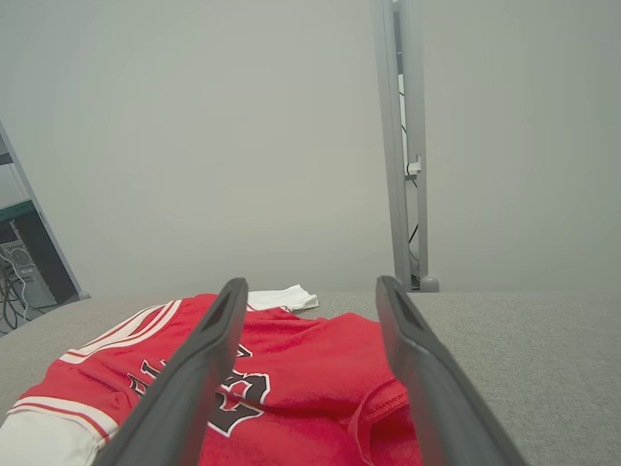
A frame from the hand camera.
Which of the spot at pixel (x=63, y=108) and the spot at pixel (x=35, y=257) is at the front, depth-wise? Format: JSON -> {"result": "spot at pixel (x=63, y=108)"}
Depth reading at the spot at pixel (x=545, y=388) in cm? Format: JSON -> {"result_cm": 24.5}
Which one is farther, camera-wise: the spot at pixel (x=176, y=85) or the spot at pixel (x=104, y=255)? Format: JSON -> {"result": "spot at pixel (x=104, y=255)"}
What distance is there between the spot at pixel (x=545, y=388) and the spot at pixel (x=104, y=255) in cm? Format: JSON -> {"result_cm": 101.0}
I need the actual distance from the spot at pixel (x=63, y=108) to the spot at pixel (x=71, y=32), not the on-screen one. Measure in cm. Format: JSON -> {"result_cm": 17.3}
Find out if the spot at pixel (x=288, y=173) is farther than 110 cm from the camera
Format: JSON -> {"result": false}
